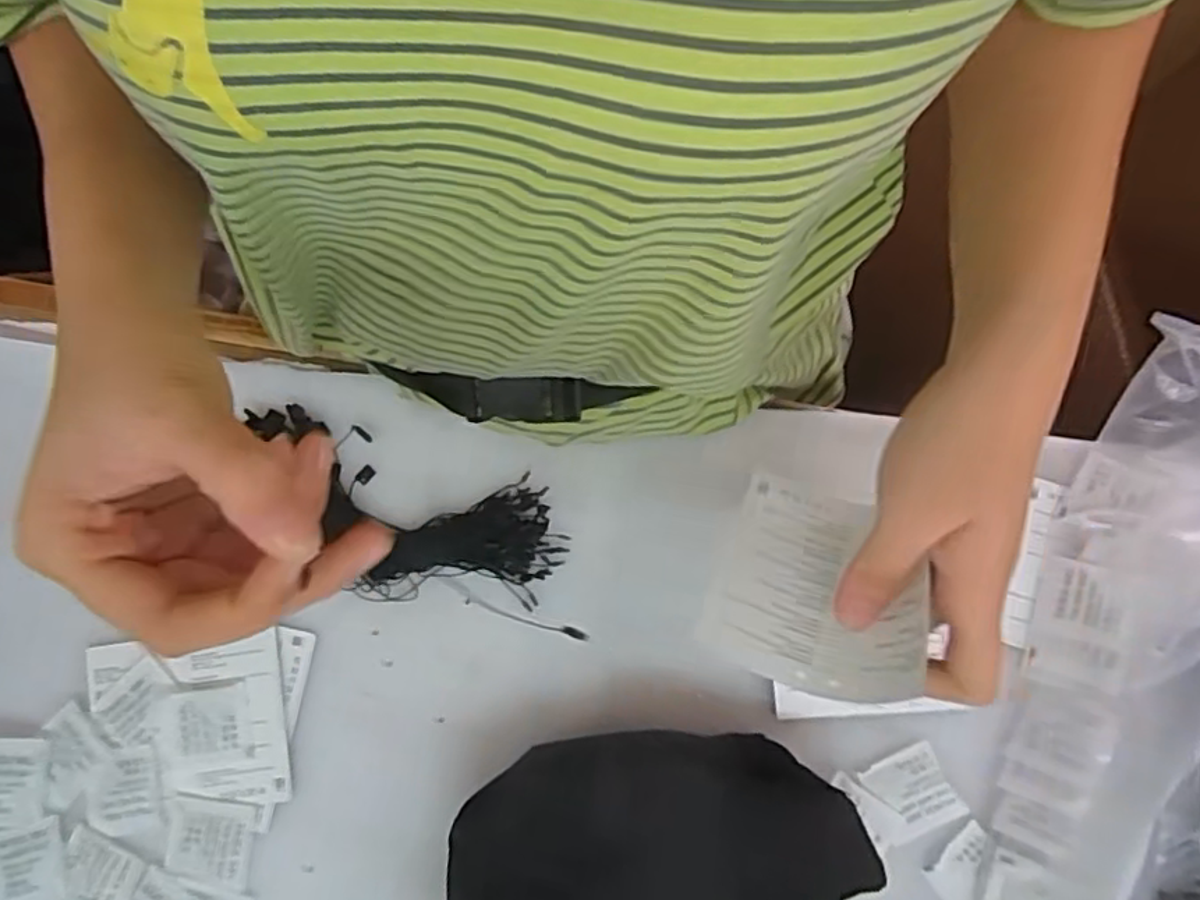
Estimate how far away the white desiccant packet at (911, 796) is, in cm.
39.2
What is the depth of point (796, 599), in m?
0.28
